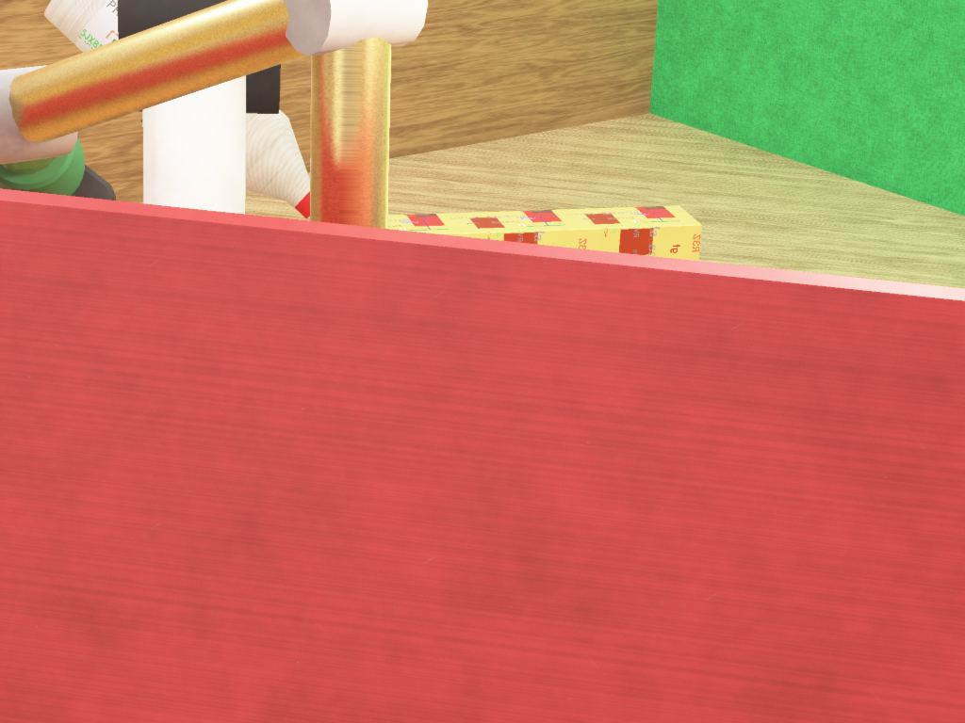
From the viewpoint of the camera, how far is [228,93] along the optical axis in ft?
5.710

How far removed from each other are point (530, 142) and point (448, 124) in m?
0.254

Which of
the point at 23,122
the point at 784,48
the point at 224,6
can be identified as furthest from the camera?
the point at 784,48

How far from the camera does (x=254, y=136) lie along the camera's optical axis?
79.40 inches

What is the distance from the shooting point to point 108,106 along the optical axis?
130.5 centimetres

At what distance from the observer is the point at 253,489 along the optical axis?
1212 mm

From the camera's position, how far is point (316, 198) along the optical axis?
4.072ft

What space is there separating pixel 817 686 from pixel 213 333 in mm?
387

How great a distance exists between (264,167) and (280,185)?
0.086ft

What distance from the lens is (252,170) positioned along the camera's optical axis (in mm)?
2027

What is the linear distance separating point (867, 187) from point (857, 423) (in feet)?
14.976

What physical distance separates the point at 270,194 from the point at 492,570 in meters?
0.917

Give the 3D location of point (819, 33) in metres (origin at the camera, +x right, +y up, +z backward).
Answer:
(0.885, 0.863, -5.654)

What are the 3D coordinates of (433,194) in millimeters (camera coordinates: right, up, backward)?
(-123, 416, -5358)

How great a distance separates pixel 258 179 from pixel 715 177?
3693 millimetres

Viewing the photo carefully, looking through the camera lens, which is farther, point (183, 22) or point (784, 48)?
point (784, 48)

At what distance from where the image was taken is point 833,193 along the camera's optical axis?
5536 mm

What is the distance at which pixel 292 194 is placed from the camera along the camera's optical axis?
2051mm

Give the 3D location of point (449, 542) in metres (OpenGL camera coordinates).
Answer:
(-0.019, -0.101, -1.202)

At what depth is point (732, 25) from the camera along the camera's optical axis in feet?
19.322

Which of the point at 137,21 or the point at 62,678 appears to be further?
the point at 137,21

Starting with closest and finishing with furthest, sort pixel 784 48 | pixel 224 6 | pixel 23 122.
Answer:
1. pixel 224 6
2. pixel 23 122
3. pixel 784 48
